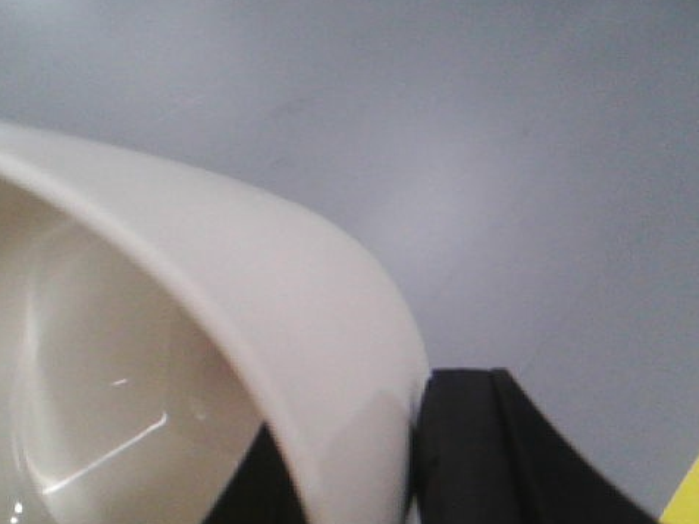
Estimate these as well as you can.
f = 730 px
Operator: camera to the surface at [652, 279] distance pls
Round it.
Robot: About 1.3 m
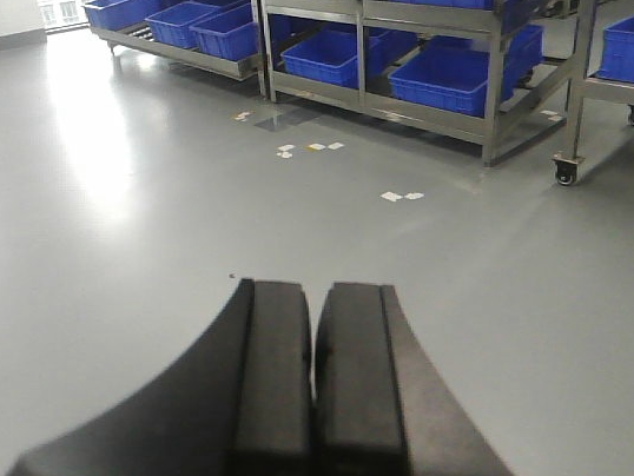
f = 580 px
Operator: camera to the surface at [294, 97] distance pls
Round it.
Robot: About 3.0 m
